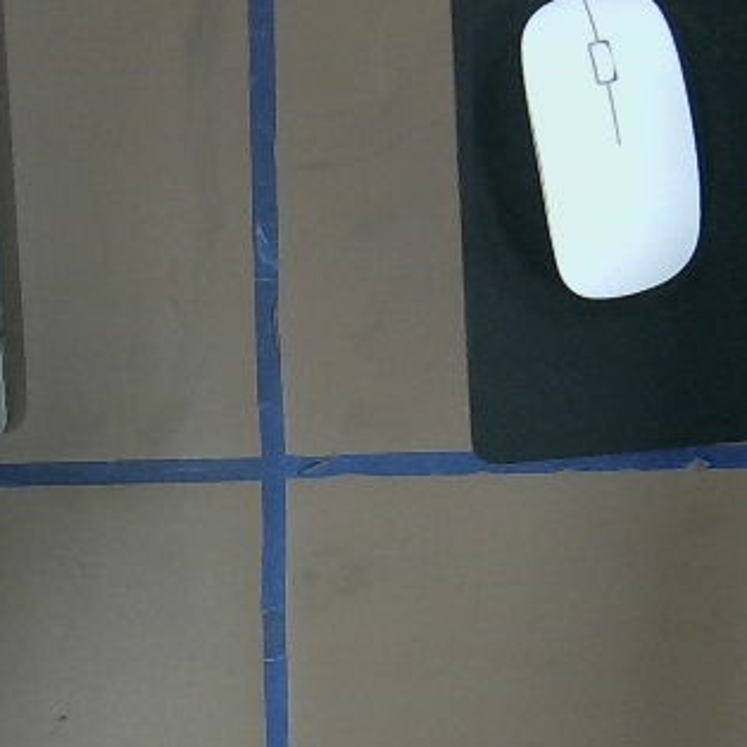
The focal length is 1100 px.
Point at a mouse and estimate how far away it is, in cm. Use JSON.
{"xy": [603, 79], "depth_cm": 40.0}
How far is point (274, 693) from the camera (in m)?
0.481
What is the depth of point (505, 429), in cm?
45.4
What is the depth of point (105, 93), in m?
0.420
